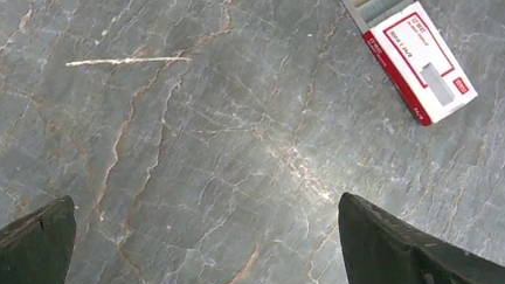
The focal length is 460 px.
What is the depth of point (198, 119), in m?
0.27
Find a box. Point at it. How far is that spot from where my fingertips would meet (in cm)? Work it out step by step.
Where the fingertips would meet: pixel (204, 209), depth: about 14.9 cm
Box: pixel (406, 42), depth: about 27.4 cm
Ahead = object depth - fingertip depth = 27.4 - 14.9 = 12.5 cm
Right of the fingertips: about 11.9 cm
Down from the fingertips: about -8.4 cm
Straight-line distance = sqrt(ahead^2 + right^2 + down^2) = sqrt(12.5^2 + 11.9^2 + (-8.4)^2) = 19.2 cm
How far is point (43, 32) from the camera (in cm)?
25.5
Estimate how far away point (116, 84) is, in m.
0.26
